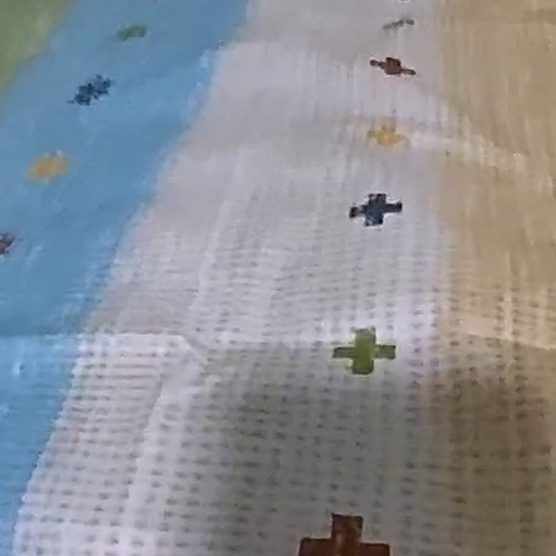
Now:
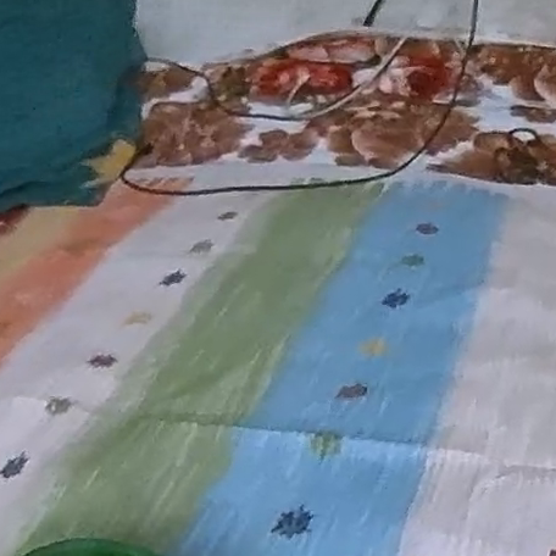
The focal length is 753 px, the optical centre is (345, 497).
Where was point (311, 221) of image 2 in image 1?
[9, 15]
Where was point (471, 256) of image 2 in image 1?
[219, 10]
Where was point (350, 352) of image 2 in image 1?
[2, 186]
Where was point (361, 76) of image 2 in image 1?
out of view
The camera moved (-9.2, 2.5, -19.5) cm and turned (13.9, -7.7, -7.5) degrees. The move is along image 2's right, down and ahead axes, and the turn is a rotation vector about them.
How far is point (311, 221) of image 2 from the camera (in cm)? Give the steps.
In image 1: (9, 15)
Lens distortion: too large to triangulate
Depth by eye ≈ 65.6 cm
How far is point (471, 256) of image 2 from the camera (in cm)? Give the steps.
In image 1: (219, 10)
Lens distortion: too large to triangulate
Depth by eye ≈ 58.7 cm
